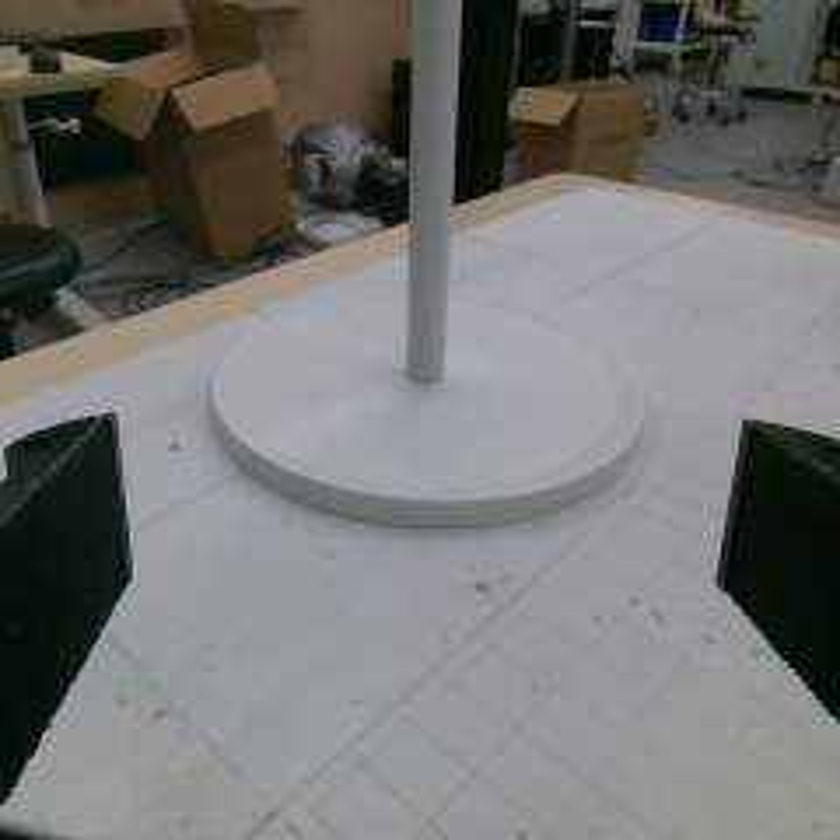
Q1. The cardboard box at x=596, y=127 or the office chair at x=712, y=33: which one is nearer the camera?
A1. The cardboard box, it seems.

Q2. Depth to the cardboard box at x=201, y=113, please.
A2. The camera is 80.0 inches from the cardboard box at x=201, y=113.

